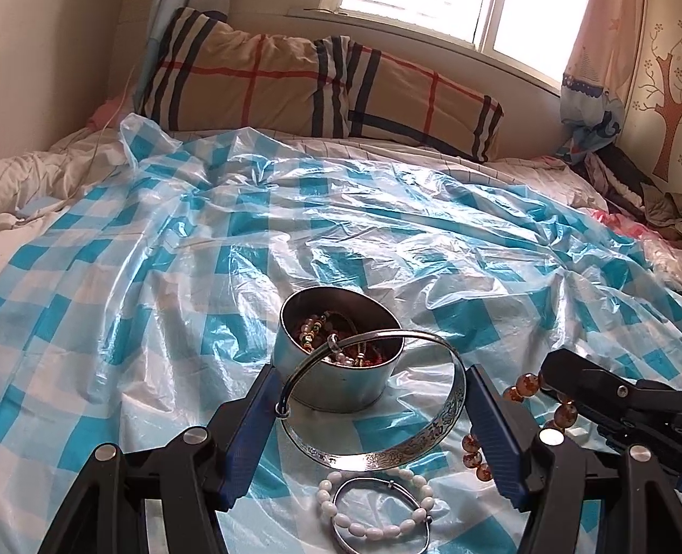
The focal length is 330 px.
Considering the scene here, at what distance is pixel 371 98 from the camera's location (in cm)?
93.6

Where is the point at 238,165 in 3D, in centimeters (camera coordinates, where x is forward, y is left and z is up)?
(66.2, 22.2, 23.7)

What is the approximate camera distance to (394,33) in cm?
93.6

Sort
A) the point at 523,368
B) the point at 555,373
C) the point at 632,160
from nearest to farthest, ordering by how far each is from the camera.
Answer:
the point at 555,373
the point at 523,368
the point at 632,160

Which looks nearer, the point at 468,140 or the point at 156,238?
the point at 156,238

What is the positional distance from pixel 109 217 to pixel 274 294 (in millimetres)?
306

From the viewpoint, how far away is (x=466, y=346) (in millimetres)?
307

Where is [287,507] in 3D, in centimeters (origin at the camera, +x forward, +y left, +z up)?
(15.8, 3.4, -13.3)

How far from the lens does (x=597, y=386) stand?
0.335 ft

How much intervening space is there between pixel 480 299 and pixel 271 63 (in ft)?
2.893

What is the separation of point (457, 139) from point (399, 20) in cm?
62.2

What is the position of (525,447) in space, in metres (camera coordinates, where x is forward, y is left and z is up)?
(0.068, -0.047, -0.044)

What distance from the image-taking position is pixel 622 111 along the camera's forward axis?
0.926 m

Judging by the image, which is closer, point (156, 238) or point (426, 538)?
point (426, 538)

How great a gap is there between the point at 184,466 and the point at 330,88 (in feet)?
3.352

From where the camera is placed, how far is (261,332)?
285 millimetres

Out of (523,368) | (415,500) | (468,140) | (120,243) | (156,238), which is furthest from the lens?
(468,140)

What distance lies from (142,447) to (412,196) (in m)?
0.636

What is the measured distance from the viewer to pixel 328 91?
0.884m

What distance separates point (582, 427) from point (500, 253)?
0.317 metres

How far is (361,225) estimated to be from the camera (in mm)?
459

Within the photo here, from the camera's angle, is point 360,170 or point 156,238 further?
point 360,170

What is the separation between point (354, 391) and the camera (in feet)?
0.749
